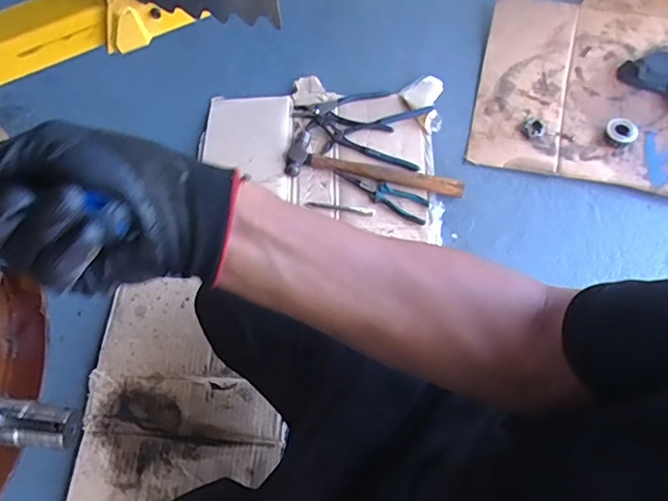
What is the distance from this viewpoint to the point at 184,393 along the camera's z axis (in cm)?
85.7

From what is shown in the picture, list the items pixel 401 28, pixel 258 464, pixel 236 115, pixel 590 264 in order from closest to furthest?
pixel 258 464 → pixel 590 264 → pixel 236 115 → pixel 401 28

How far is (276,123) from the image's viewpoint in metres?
1.030

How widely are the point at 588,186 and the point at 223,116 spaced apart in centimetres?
74.7

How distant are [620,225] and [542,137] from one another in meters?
0.230

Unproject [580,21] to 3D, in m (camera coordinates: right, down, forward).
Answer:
(0.545, -0.506, 1.119)

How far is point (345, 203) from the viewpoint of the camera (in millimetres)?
963

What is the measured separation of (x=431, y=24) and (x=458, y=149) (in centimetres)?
34.5

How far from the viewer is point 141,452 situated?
832 mm

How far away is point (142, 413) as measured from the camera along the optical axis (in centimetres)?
84.5

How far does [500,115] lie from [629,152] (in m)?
0.259

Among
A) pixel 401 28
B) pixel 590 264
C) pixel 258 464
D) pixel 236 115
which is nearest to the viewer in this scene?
pixel 258 464

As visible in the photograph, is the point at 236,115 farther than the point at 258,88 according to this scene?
No

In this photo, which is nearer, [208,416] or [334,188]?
[208,416]

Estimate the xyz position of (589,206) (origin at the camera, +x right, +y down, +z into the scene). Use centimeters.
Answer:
(49.3, -8.4, 97.6)

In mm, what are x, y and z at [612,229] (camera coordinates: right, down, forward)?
(527, -41, 957)

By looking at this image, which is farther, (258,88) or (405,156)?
(258,88)

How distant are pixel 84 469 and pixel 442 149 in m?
0.862

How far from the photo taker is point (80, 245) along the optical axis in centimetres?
24.2

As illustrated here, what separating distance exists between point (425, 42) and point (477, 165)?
0.382 m

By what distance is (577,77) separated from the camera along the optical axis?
3.580ft

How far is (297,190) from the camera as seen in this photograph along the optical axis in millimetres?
974

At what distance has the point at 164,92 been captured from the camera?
1.106 metres
